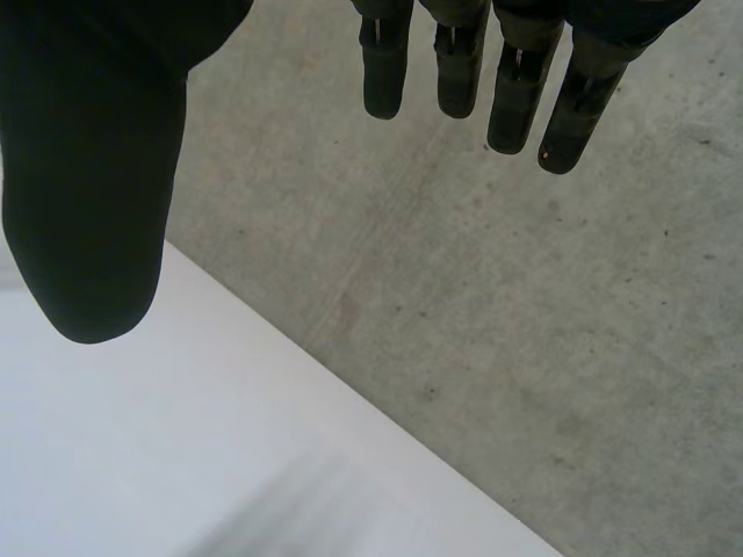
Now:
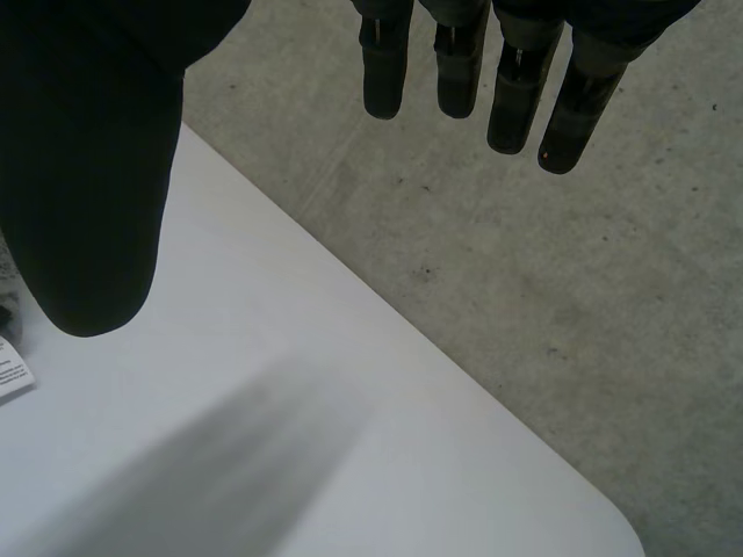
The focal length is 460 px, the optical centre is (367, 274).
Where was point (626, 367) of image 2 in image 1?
[632, 473]
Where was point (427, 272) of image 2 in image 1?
[431, 391]
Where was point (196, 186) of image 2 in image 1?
[214, 330]
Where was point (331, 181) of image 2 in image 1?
[335, 312]
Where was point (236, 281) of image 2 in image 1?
[256, 427]
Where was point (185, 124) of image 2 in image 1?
[197, 266]
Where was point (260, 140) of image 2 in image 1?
[268, 278]
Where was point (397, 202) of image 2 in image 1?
[397, 328]
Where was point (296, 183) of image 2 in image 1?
[303, 315]
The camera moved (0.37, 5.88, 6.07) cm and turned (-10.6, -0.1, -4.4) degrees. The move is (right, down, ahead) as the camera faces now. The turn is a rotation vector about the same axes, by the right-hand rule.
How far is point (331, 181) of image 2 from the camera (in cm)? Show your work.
Same point in image 1: (335, 312)
Lens distortion: small
Corrected for the turn = (335, 312) rotated by (10.6, 0.1, 4.4) degrees = (336, 224)
Parallax in y = 224 - 181 = 43 px
Pixels from centre = 224 - 274 = -50 px
Depth = (focal length × move down - pixels from centre × move ahead) / parallax = (460 × 5.88 - (-50) × 6.07) / 43 = (2704.8 - (-303.5)) / 43 = 3008.3 / 43 = 70.0 cm
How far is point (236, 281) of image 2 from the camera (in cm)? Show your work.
Same point in image 1: (256, 427)
Lens distortion: small
Corrected for the turn = (256, 427) rotated by (10.6, 0.1, 4.4) degrees = (254, 329)
Parallax in y = 329 - 281 = 48 px
Pixels from centre = 329 - 274 = 55 px
Depth = (focal length × move down - pixels from centre × move ahead) / parallax = (460 × 5.88 - 55 × 6.07) / 48 = (2704.8 - 333.85) / 48 = 2370.95 / 48 = 49.4 cm
